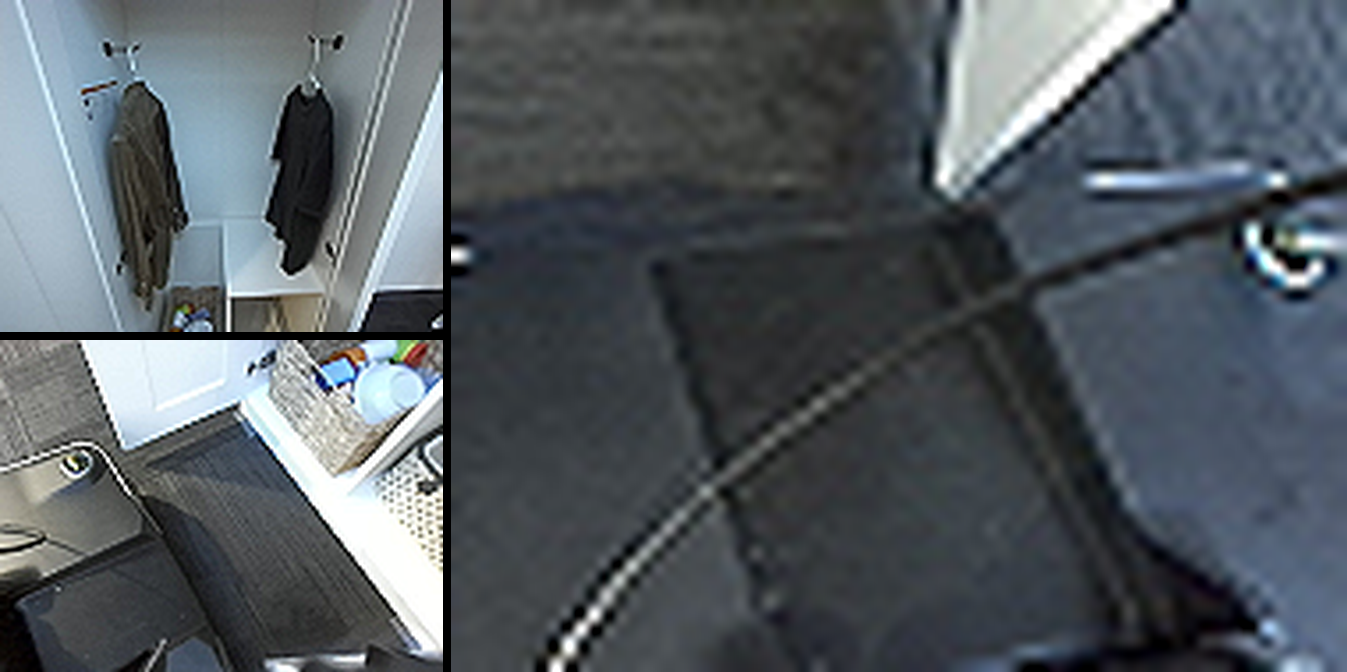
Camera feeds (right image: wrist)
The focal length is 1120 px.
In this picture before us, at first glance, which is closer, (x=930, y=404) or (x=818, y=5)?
(x=930, y=404)

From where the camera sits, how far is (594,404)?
18.16 inches

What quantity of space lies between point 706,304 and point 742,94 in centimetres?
37.2

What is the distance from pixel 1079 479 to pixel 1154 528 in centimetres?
4.3

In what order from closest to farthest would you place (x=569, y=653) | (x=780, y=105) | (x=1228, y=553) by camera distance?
(x=569, y=653) → (x=1228, y=553) → (x=780, y=105)

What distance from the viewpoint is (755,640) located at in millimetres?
440

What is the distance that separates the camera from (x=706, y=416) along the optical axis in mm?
520

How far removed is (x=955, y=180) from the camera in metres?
0.856

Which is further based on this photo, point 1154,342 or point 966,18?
point 966,18

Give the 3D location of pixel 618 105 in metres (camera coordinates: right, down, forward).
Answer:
(-0.212, -0.174, 0.828)

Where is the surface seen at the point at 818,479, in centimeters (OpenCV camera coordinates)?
(-3.9, 6.7, 52.3)

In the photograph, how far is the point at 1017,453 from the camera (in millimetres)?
576

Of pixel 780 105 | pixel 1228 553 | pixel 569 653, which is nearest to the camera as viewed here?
pixel 569 653

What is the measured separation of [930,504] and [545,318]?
0.661ft

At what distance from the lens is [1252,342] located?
635 mm

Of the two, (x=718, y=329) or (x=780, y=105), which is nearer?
(x=718, y=329)

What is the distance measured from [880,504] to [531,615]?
0.178m

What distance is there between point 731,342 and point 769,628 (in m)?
0.158

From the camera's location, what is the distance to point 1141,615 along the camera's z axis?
53.6 cm

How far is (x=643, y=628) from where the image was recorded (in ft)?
1.397

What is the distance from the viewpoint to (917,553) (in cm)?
52.2

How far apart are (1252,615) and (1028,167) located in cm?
53.0

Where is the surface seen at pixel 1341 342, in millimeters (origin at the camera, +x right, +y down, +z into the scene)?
(248, 4, 662)
